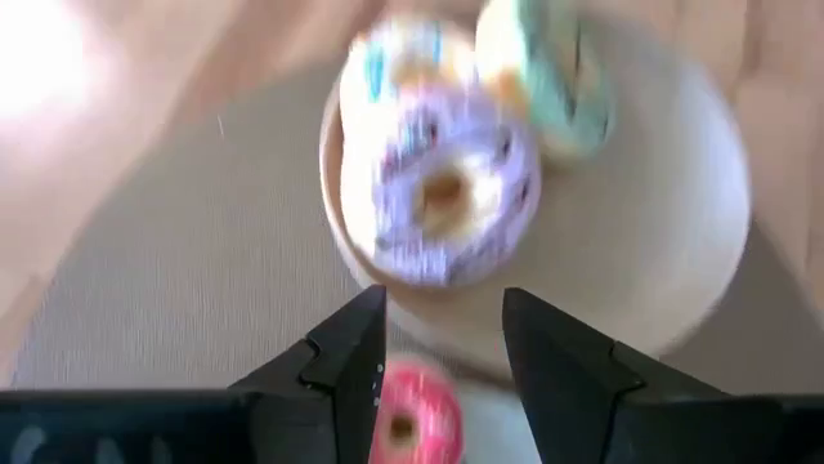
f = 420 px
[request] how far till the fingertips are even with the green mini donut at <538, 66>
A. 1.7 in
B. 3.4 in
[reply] B
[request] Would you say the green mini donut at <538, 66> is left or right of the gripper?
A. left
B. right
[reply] B
